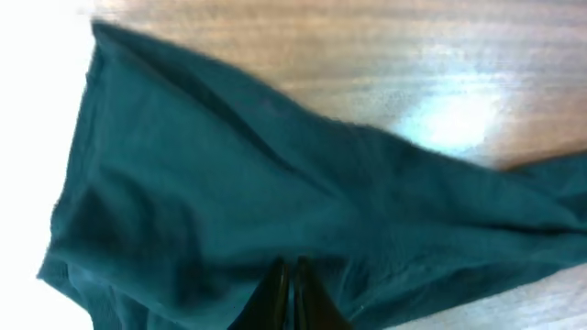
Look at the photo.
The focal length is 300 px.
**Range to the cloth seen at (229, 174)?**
The distance between the lens and the cloth seen at (229, 174) is 5.8 inches.

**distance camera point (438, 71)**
The distance between the lens and point (438, 71) is 6.7 inches.

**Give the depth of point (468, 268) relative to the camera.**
The estimated depth of point (468, 268) from the camera is 7.6 inches.

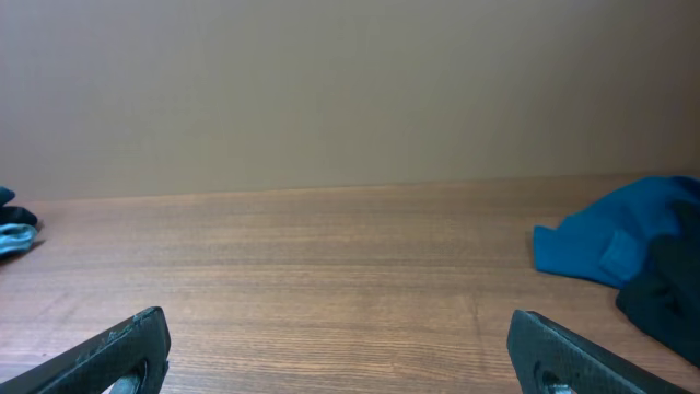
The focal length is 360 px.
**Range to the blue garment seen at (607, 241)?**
The distance between the lens and the blue garment seen at (607, 241) is 15.7 inches.

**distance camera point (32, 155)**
The distance between the lens and point (32, 155) is 27.1 inches.

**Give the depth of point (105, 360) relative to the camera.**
The estimated depth of point (105, 360) from the camera is 2.7 inches.

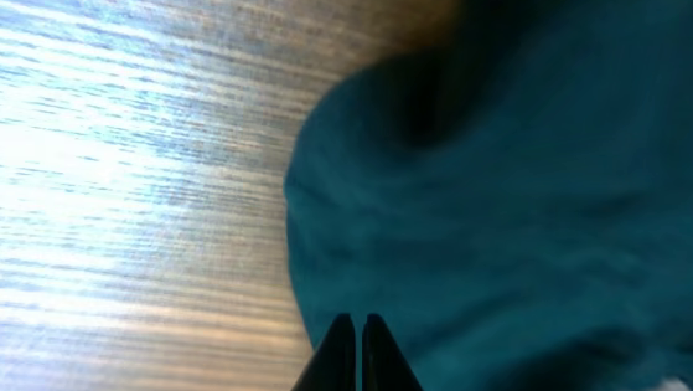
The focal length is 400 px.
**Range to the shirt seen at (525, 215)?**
The distance between the lens and the shirt seen at (525, 215) is 4.0 inches.

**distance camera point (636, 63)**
The distance between the lens and point (636, 63) is 3.1 inches.

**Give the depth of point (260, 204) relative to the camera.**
The estimated depth of point (260, 204) from the camera is 3.7 inches.

